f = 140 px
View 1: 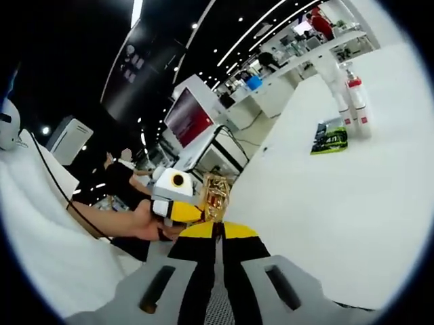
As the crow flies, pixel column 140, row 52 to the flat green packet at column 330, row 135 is 0.819 m.
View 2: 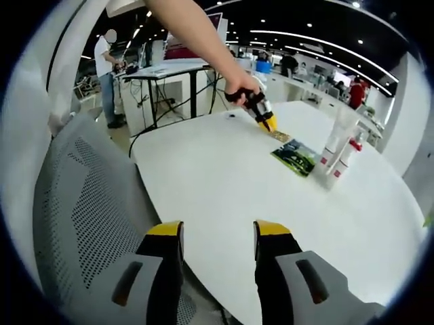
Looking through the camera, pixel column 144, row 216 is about 0.209 m away.
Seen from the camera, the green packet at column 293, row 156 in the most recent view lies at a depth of 0.368 m.
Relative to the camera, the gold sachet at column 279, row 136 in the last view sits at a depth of 0.457 m.
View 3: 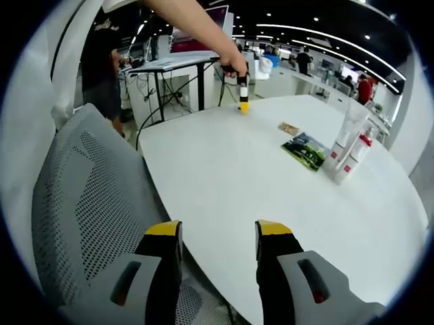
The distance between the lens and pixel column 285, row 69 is 2.434 m.
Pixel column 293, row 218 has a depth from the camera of 0.212 m.
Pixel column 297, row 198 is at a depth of 0.243 m.
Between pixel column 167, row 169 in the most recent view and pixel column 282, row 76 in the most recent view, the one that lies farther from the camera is pixel column 282, row 76 in the most recent view.
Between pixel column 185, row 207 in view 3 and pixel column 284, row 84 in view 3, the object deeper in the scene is pixel column 284, row 84 in view 3.
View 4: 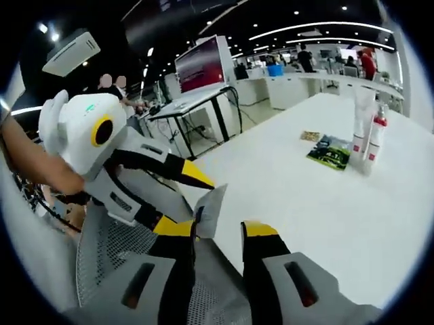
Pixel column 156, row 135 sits 1.634 m from the camera.
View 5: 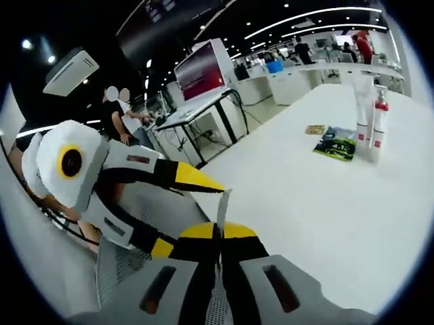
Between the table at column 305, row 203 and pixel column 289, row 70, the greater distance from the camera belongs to pixel column 289, row 70.
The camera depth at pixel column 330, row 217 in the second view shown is 0.225 m.
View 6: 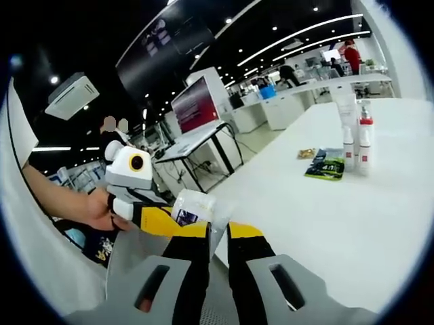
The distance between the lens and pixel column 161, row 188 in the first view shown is 0.254 m.
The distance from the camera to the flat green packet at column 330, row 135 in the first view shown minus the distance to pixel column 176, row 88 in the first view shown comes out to -3.845 m.
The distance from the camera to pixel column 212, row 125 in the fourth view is 2.004 m.
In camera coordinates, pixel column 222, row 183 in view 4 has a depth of 0.352 m.
